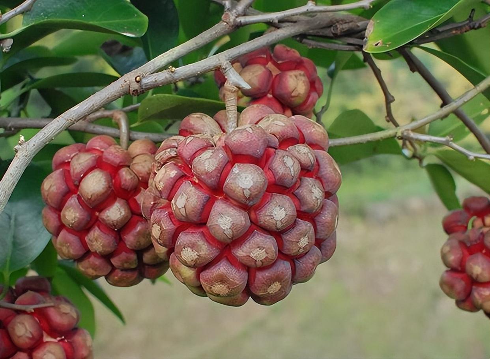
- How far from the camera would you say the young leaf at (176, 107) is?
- 46.5 cm.
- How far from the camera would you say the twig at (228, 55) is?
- 42.8 cm.
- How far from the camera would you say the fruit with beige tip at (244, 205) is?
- 38.5 cm.
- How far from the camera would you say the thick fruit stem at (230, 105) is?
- 42.3 cm.
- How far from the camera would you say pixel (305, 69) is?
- 49.2 cm.
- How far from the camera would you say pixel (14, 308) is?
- 46.9 cm.
